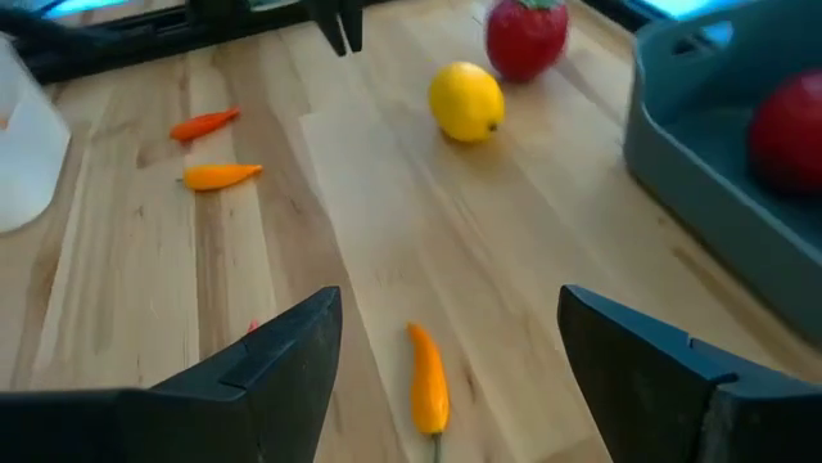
Does the thin orange pepper at (429, 386) fall short of being as far from the camera as the yellow lemon?
Yes.
Switching sharp focus from the thin orange pepper at (429, 386) to the yellow lemon, should the focus distance move nearer or farther?
Farther.
